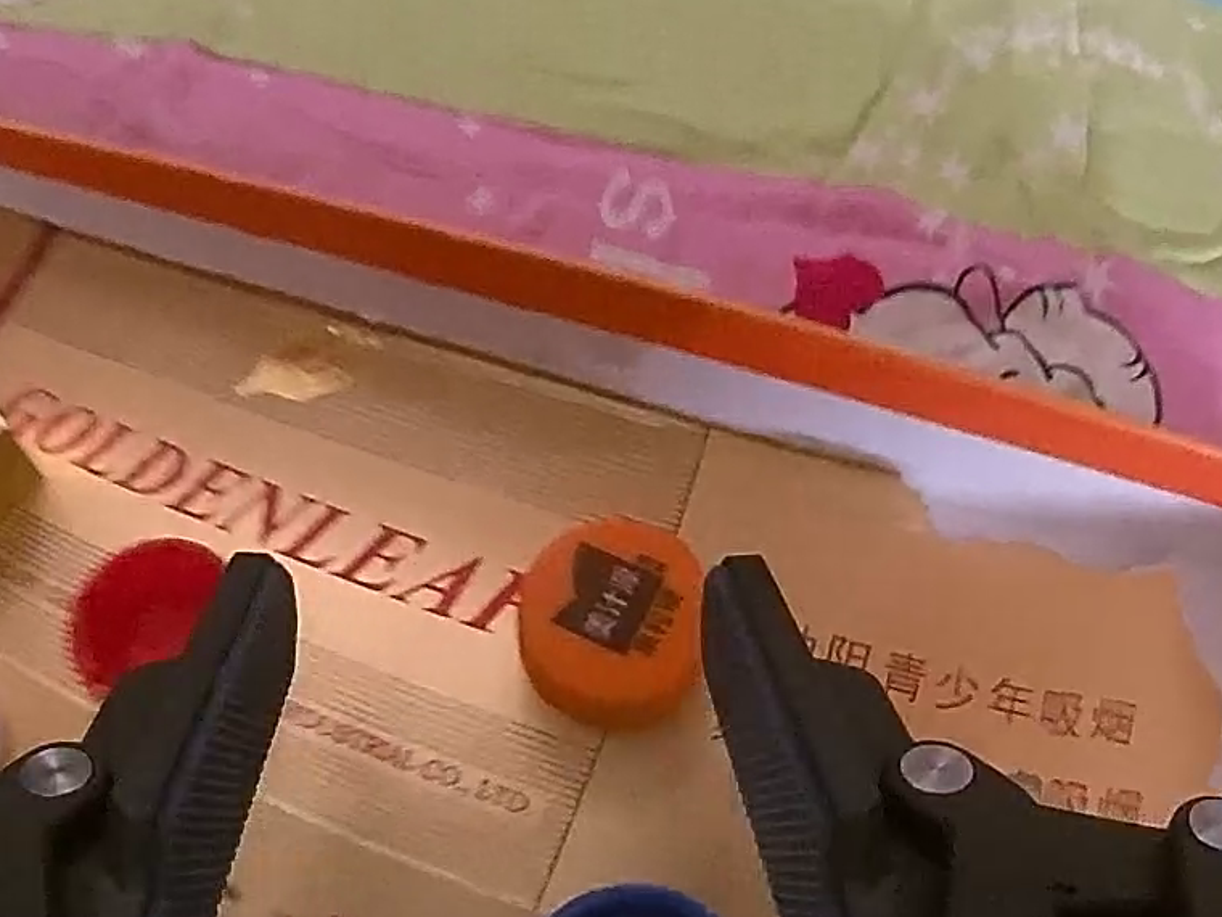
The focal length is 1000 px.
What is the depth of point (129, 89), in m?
0.238
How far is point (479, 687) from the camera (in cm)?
14.5
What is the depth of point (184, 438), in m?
0.175
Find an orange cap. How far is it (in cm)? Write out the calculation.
Position in the image: (608, 600)
Edges: (607, 728), (610, 518)
Apparent span = √((610 − 607)² + (728 − 518)²) = 210 px
Physical span ≈ 3.2 cm
Distance from the camera = focal length × physical span / apparent span = 1000 × 3.2 / 210 = 15.2 cm
